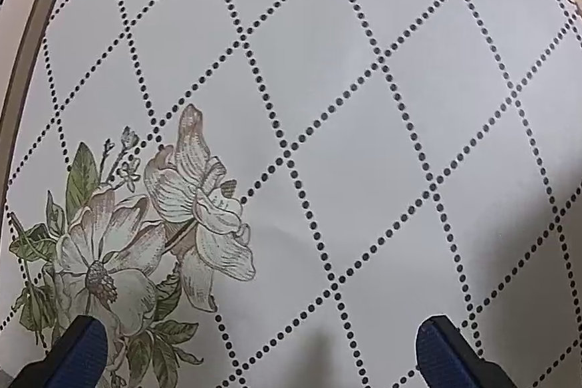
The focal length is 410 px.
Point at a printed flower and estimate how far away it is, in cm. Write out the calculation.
Location: (188, 187)
Edges: (166, 220), (232, 196)
Span in the image = √((232 - 166)² + (220 - 196)²) = 70 px
Actual span ≈ 3.6 cm
Depth = focal length × actual span / span in the image = 410 × 3.6 / 70 = 21.1 cm
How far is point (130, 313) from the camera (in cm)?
20.8
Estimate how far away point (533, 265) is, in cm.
16.5
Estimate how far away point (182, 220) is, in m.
0.200
